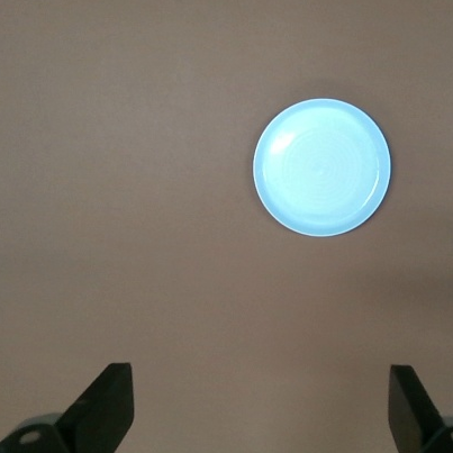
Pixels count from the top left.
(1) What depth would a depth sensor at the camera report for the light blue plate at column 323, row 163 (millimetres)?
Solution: 599 millimeters
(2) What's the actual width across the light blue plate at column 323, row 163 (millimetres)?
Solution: 184 millimeters
